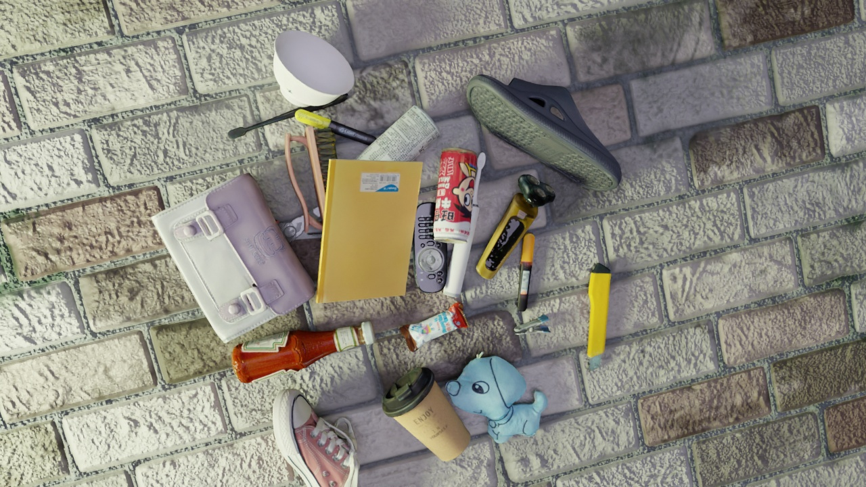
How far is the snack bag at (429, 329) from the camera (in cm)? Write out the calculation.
Opposite edges: (405, 340), (463, 313)
Physical span parallel to the image plane: about 9.8 cm
Apparent span = sqrt((463 - 405)^2 + (340 - 313)^2) = 64 px
Focal length: about 620 px
Distance from the camera = focal length * physical span / apparent span = 620 * 9.8 / 64 = 94.9 cm
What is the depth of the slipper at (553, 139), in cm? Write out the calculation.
Opposite edges: (467, 83), (621, 173)
Physical span parallel to the image plane: about 25.8 cm
Apparent span = sqrt((621 - 467)^2 + (173 - 83)^2) = 178 px
Distance from the camera = focal length * physical span / apparent span = 620 * 25.8 / 178 = 89.9 cm
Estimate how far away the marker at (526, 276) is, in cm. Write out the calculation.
Opposite edges: (529, 233), (521, 312)
Physical span parallel to the image plane: about 12.3 cm
Apparent span = sqrt((529 - 521)^2 + (312 - 233)^2) = 79 px
Distance from the camera = focal length * physical span / apparent span = 620 * 12.3 / 79 = 96.5 cm
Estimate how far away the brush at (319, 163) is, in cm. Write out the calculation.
Opposite edges: (308, 126), (316, 233)
Physical span parallel to the image plane: about 15.2 cm
Apparent span = sqrt((316 - 308)^2 + (233 - 126)^2) = 107 px
Distance from the camera = focal length * physical span / apparent span = 620 * 15.2 / 107 = 88.1 cm
